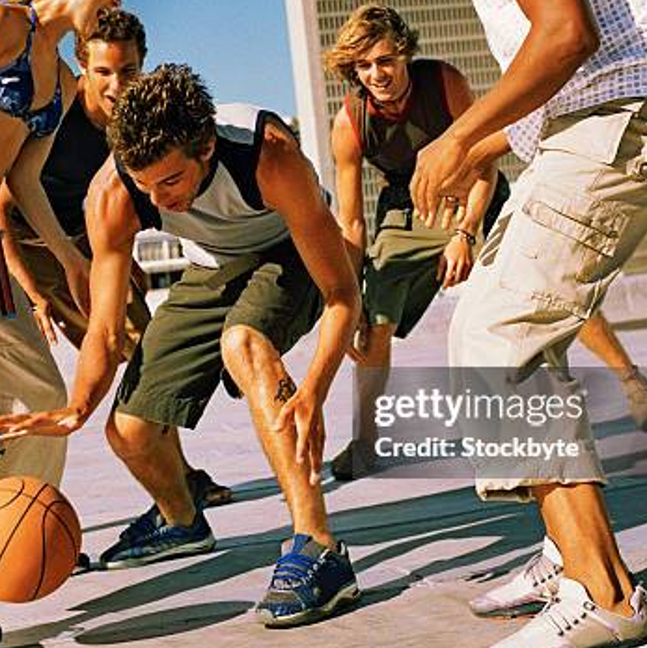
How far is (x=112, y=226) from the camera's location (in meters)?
4.12

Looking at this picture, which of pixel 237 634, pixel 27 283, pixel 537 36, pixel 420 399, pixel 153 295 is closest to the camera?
pixel 537 36

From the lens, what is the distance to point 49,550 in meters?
3.87

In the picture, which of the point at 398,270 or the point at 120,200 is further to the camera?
the point at 398,270

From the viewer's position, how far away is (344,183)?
6249 millimetres

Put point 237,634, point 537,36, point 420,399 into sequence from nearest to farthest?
point 537,36, point 237,634, point 420,399

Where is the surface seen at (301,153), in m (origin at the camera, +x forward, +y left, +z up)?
(4.05, 0.06, 0.47)

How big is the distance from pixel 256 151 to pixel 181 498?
1398 millimetres

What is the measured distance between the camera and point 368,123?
6016mm

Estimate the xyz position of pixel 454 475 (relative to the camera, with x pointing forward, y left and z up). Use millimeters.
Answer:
(6305, -549, -639)

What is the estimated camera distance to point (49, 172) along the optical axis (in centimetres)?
578

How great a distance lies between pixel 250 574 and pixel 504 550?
78 centimetres

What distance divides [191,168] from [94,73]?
1420 millimetres

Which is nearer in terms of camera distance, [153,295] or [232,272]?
[232,272]

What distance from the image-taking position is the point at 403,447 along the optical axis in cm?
610

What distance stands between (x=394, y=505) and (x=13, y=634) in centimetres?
187

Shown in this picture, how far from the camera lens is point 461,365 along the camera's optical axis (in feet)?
10.9

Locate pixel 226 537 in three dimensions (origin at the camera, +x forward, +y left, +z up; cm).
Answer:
(525, 34, -75)

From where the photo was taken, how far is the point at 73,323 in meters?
6.14

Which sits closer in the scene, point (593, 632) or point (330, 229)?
point (593, 632)

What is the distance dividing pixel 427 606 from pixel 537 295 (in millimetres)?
1099

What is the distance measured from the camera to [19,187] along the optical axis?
4.69 metres

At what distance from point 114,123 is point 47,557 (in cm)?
115
